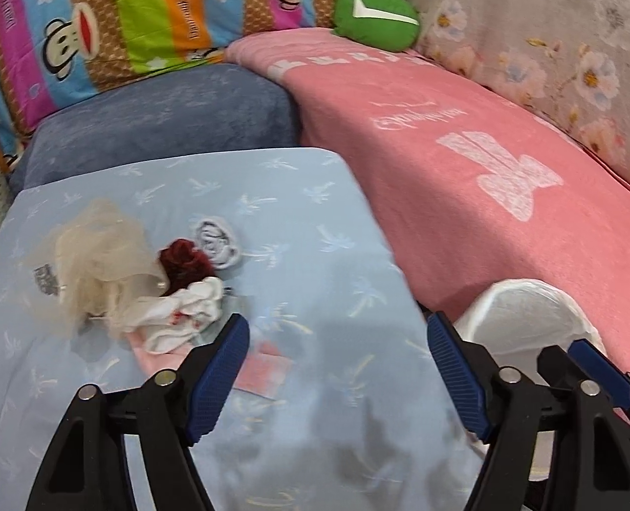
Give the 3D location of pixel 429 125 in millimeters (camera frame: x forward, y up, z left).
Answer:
(504, 246, -215)

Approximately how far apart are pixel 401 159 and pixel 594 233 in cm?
39.3

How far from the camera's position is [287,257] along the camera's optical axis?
0.340m

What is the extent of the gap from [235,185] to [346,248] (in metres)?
0.183

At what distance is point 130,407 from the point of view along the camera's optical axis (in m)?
0.070

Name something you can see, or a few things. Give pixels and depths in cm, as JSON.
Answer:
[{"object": "grey-white rolled sock", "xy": [215, 242], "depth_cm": 28.4}, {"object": "pink bed", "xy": [503, 221], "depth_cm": 36.2}, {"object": "white crumpled rag", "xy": [185, 314], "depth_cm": 24.0}, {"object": "dark red scrap", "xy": [184, 259], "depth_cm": 27.0}, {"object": "white-lined bin", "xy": [528, 317], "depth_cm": 34.6}, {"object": "bench", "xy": [312, 221], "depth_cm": 38.0}]

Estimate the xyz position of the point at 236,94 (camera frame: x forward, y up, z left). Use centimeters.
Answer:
(65.4, 39.6, 20.3)

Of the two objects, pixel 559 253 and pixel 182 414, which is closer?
pixel 182 414

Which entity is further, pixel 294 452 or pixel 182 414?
pixel 294 452

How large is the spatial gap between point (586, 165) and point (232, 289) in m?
0.887

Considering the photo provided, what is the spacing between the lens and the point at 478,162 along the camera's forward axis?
44.1cm

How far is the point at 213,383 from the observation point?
0.088 meters

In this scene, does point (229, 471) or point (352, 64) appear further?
point (352, 64)

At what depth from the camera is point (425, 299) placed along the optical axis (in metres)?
0.507

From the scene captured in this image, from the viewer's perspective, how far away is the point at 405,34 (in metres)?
0.894

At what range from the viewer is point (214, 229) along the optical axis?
285mm

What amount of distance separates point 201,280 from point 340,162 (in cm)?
30.6

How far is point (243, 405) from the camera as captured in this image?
234 millimetres
